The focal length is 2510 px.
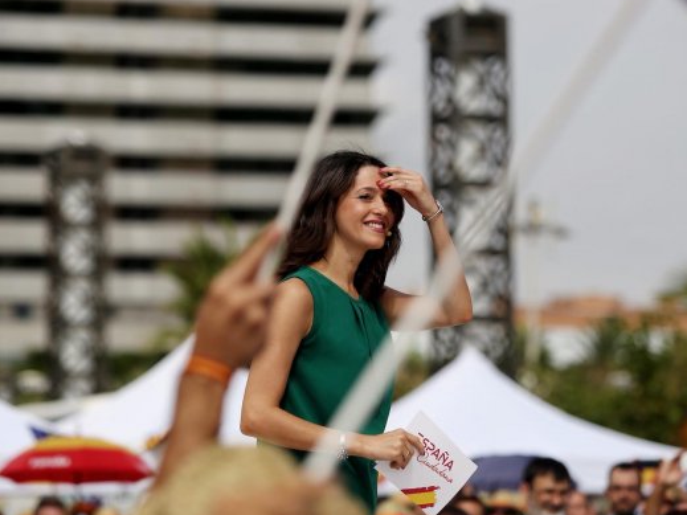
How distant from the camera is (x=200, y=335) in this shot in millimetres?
2834

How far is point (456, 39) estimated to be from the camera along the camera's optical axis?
3164 centimetres

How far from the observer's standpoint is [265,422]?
5290 mm

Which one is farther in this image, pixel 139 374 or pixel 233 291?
pixel 139 374

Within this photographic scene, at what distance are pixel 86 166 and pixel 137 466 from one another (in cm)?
2699

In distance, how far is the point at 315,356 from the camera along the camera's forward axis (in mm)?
5582

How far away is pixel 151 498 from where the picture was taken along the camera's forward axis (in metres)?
2.68

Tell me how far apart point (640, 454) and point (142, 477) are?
3.95 metres

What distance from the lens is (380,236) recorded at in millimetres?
5760

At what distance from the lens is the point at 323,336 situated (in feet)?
18.3

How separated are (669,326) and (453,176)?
65.2ft

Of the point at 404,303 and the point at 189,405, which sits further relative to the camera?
the point at 404,303

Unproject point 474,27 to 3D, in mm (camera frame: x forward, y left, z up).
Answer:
(31725, -1655, 2908)

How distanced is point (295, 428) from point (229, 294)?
2.50 metres

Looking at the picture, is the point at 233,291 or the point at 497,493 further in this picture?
the point at 497,493

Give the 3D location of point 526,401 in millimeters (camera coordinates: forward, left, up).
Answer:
(19952, -1451, -1146)

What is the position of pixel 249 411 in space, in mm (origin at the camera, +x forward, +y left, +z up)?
(5333, 199, -326)

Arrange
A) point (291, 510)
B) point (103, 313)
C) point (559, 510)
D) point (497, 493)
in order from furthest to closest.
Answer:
point (103, 313) → point (497, 493) → point (559, 510) → point (291, 510)

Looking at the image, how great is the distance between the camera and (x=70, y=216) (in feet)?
149

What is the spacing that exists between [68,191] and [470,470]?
38.9 metres

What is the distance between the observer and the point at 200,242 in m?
61.0

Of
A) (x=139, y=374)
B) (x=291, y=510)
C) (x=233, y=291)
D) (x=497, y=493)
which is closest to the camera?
(x=291, y=510)

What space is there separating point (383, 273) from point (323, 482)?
11.4ft
